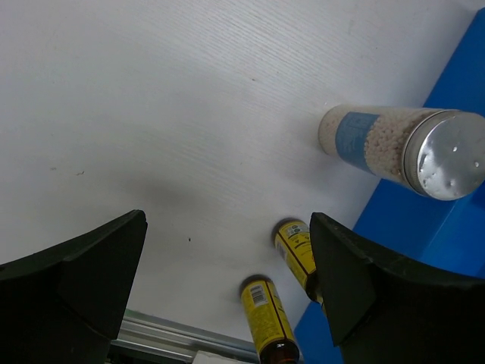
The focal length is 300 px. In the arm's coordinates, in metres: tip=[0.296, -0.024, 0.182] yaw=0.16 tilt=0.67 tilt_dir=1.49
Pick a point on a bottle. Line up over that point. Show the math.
Bottle: at (271, 333)
Going straight down, the gripper lands at: (203, 162)
Error right in the image ≈ 0.052 m
Error up in the image ≈ -0.146 m
Image right, in the arm's axes = (cos(yaw), sin(yaw)) = (cos(0.16), sin(0.16)) = (0.987, 0.159)
Image up, in the arm's axes = (-sin(yaw), cos(yaw)) = (-0.159, 0.987)
Move = error right × image right + error up × image up = 0.052 × (0.987, 0.159) + (-0.146) × (-0.159, 0.987) = (0.075, -0.136) m
New position = tip + move = (0.296, -0.024) + (0.075, -0.136) = (0.371, -0.160) m
Distance to move = √(0.075² + (-0.136)²) = 0.155 m
Lined up before moving (within 0.02 m)? 0.155 ≥ 0.02, so no
